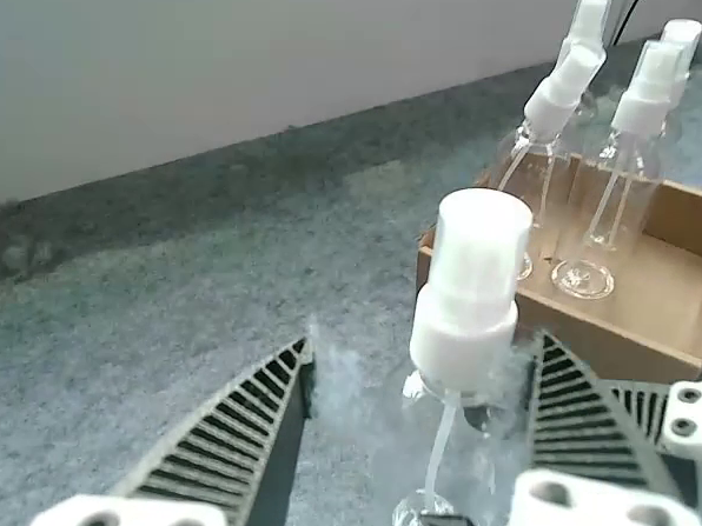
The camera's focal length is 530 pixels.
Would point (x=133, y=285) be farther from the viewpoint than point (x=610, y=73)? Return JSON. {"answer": false}
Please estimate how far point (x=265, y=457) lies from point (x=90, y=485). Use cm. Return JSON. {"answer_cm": 20.6}
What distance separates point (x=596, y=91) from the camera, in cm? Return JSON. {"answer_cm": 54.5}
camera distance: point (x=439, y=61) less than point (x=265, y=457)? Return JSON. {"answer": false}
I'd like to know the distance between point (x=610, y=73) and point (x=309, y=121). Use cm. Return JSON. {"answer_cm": 33.1}
